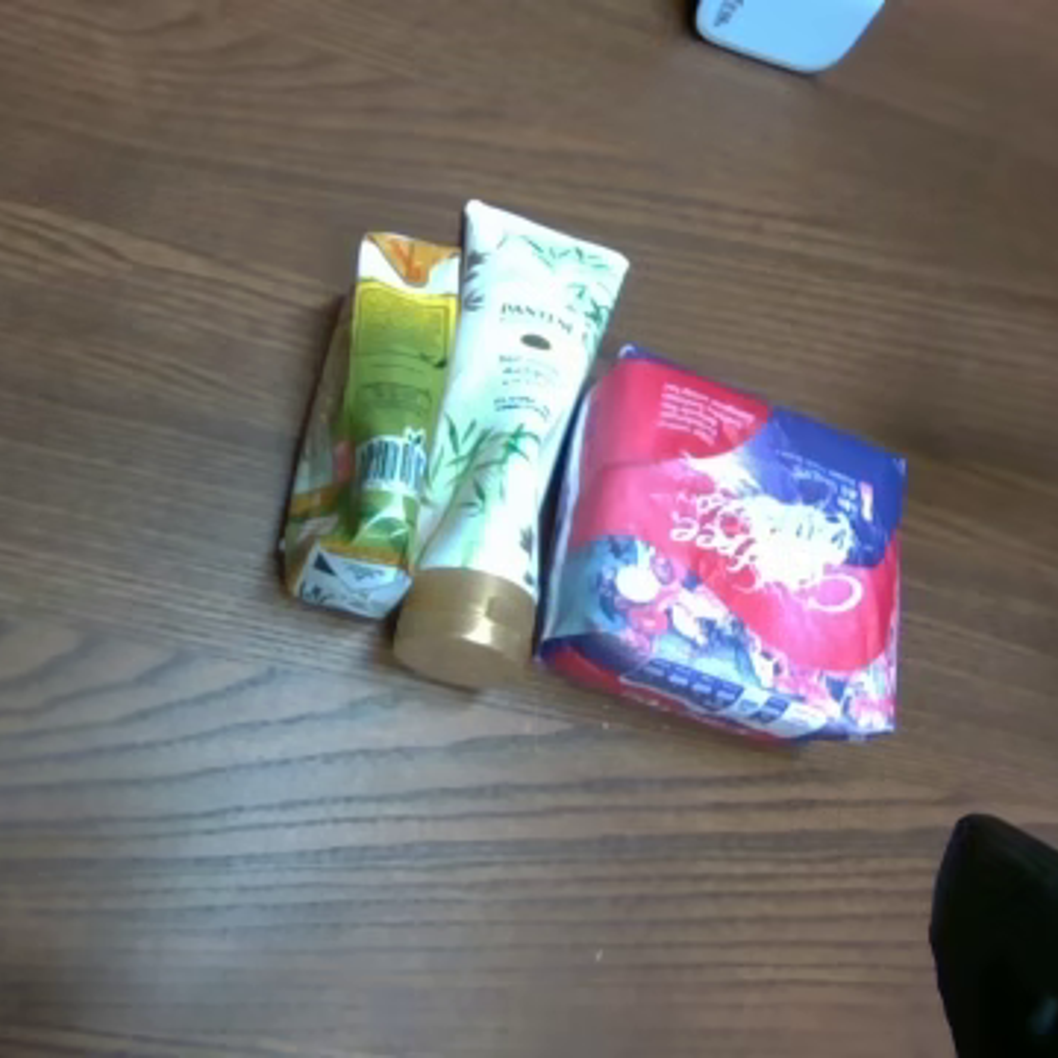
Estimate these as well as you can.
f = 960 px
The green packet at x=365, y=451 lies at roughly 0.316 m from the camera.
